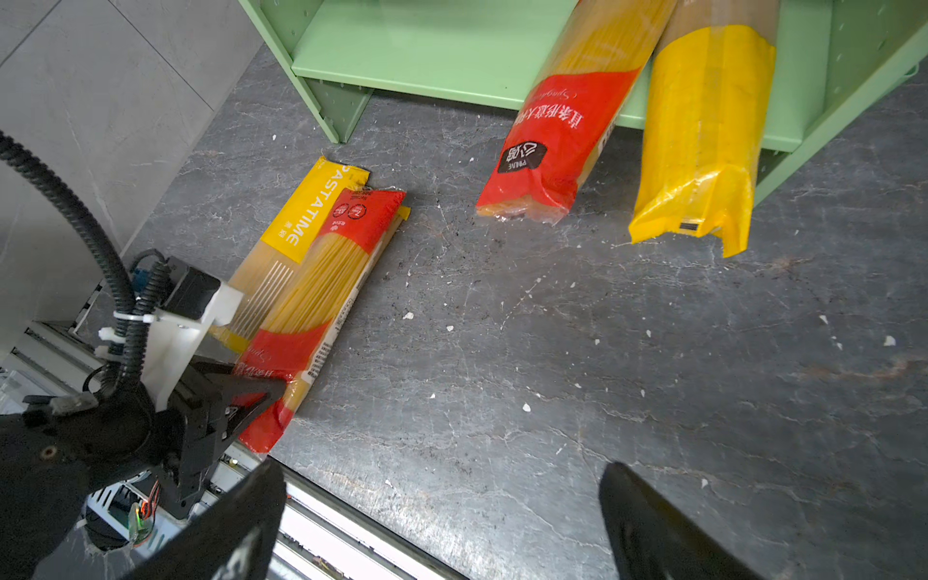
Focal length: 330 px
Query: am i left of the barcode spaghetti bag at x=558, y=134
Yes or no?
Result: Yes
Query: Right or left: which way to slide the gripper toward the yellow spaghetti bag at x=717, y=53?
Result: Right
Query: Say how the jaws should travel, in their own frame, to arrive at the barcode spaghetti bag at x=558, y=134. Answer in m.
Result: Right 0.077 m, up 0.078 m, forward 0.188 m
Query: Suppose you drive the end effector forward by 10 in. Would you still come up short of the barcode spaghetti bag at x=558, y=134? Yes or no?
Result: No
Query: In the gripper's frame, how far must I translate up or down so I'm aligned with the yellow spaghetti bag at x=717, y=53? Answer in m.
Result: Up 0.124 m
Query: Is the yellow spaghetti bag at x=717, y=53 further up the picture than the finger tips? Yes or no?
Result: Yes
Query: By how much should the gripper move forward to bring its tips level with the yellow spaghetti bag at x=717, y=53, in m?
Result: Around 0.210 m
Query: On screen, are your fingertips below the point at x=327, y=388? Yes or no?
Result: Yes
